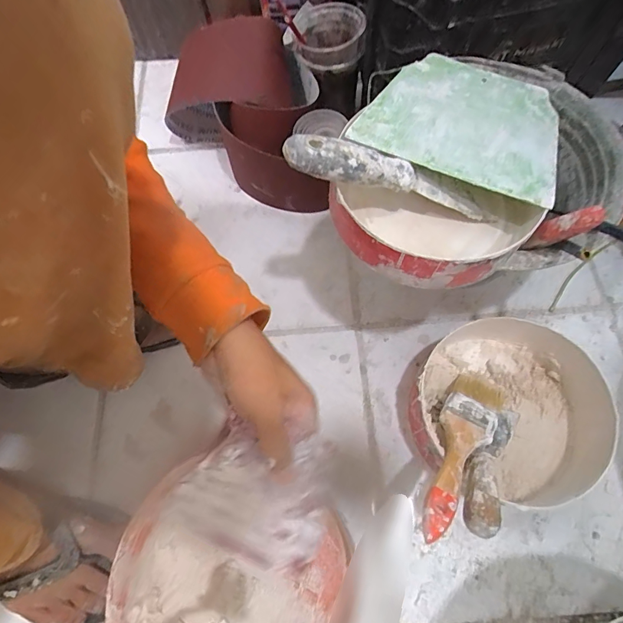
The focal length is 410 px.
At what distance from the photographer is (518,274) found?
0.503 metres

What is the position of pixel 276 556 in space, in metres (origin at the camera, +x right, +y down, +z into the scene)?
(-0.027, 0.191, 0.319)

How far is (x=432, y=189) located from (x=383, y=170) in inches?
2.19

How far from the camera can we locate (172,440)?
452 mm

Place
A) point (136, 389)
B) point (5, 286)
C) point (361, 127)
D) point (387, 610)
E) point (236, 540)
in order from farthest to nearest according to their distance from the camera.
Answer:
point (136, 389) → point (387, 610) → point (361, 127) → point (236, 540) → point (5, 286)

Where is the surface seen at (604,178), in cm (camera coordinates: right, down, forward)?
(29.2, -13.3, 40.9)

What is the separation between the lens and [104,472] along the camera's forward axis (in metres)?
0.445

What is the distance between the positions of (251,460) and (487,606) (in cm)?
27.3

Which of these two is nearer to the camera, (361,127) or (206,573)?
(361,127)

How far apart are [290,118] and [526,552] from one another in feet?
1.746

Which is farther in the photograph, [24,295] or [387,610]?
[387,610]

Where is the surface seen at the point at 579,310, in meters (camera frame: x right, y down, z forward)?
(0.328, -0.002, 0.503)

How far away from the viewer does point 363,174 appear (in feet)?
1.026

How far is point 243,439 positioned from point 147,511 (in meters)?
0.141

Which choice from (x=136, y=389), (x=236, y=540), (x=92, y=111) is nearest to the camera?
(x=92, y=111)

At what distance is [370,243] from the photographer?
0.316 meters

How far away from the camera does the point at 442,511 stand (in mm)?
309

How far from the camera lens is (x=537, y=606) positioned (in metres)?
0.377

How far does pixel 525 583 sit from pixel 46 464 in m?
0.502

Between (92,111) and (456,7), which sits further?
(456,7)

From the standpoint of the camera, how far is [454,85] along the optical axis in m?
0.372

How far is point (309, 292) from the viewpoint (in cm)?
51.9

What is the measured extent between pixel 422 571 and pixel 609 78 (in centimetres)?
70.9
